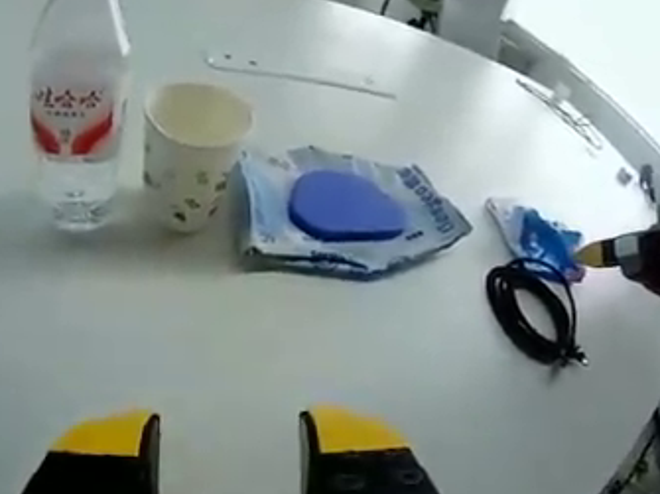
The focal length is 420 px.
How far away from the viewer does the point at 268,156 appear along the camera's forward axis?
1.121 feet

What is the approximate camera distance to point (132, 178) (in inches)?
10.84

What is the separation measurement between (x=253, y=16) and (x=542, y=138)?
698 mm

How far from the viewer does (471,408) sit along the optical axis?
0.853ft

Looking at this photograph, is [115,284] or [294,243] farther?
[294,243]

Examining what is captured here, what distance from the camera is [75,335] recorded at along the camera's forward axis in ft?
0.599

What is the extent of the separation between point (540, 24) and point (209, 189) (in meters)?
3.067

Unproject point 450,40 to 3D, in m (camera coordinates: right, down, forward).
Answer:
(0.508, -0.781, 1.441)

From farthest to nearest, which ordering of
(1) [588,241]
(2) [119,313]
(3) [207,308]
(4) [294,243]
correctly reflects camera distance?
(1) [588,241] → (4) [294,243] → (3) [207,308] → (2) [119,313]

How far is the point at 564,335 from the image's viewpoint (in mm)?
351

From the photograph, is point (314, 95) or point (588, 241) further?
point (588, 241)

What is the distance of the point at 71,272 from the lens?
8.07 inches

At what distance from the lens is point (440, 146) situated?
53.3 cm

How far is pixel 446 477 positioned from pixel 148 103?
0.283 m

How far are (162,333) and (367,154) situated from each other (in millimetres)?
299

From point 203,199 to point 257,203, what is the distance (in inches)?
2.03

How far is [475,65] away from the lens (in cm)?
115.5

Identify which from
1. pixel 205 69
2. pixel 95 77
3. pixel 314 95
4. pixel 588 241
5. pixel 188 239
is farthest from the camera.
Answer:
pixel 588 241

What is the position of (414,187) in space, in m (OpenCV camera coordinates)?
(0.084, -0.056, 0.398)

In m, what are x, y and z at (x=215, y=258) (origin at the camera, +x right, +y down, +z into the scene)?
(-0.072, 0.008, 0.258)

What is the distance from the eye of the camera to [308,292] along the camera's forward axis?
10.66 inches

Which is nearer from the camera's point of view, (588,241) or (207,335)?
(207,335)

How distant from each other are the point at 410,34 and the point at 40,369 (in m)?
1.223
